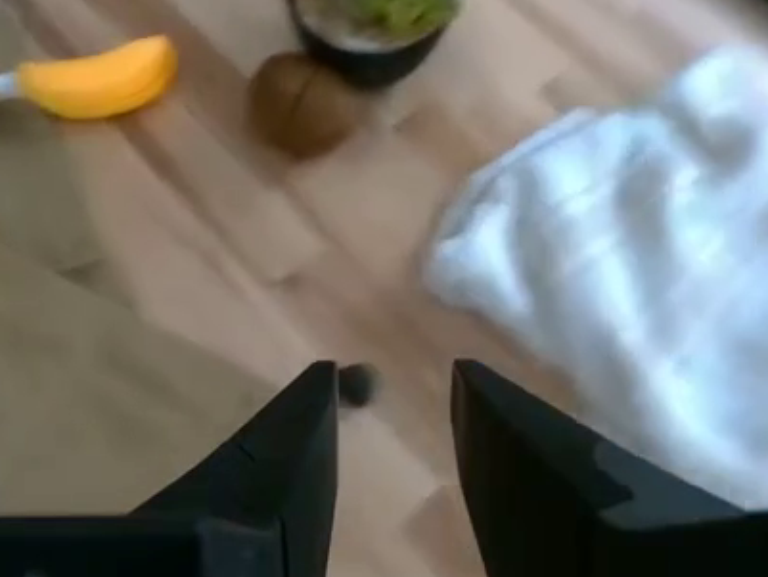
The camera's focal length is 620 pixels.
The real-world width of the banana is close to 34 mm.
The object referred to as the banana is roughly 88 mm long.
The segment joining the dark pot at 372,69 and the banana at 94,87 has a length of 164 mm.
